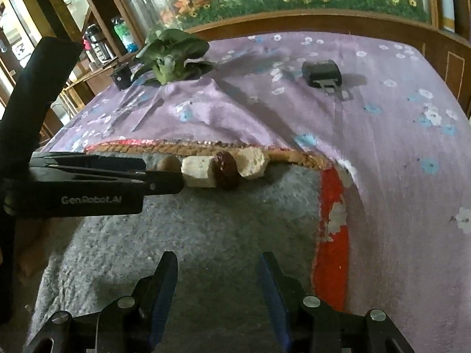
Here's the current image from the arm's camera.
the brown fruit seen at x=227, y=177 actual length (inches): 1.2
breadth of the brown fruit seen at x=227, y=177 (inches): 0.7
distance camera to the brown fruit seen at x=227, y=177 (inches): 7.0
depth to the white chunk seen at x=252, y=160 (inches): 6.7
